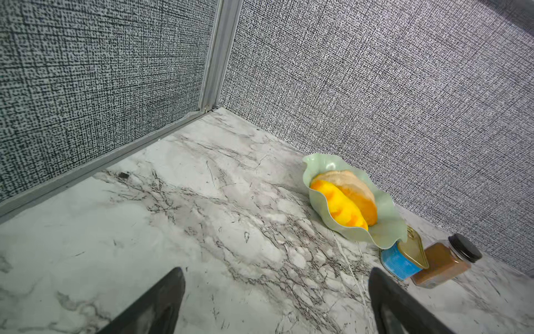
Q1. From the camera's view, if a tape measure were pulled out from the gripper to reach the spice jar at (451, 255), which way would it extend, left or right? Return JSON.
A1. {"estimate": "right"}

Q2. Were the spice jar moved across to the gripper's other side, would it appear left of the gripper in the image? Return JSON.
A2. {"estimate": "yes"}

